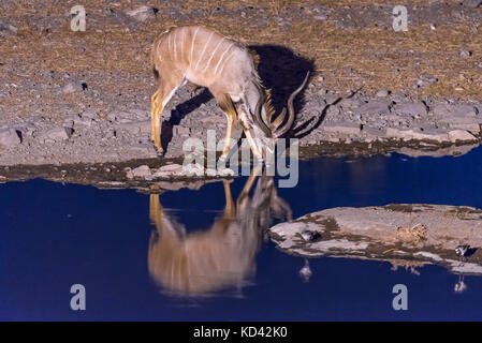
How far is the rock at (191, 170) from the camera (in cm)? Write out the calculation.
Endpoints: (182, 169), (204, 170)
Real span ≈ 21.2 cm
Span in pixels = √((204 - 182)² + (170 - 169)²) = 22 px
Focal length ≈ 1090 px
Distance from the camera = focal length × real span / span in pixels = 1090 × 21.2 / 22 = 1050.4 cm
